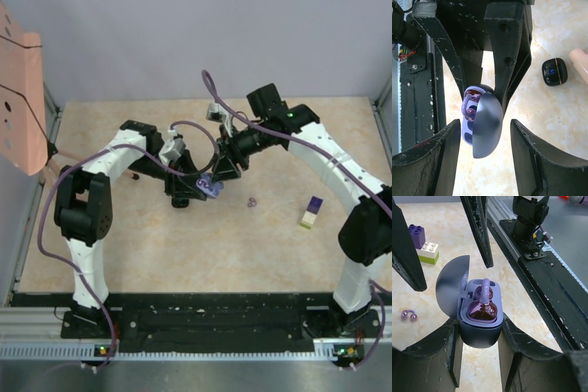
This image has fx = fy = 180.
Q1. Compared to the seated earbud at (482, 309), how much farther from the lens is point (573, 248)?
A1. From the viewpoint, point (573, 248) is farther than the seated earbud at (482, 309) by approximately 47.5 centimetres.

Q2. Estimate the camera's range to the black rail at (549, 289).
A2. In camera coordinates, the black rail at (549, 289) has a depth of 44.7 centimetres.

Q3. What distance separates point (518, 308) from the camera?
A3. Along the camera's viewing axis, point (518, 308) is 39.7 centimetres out.

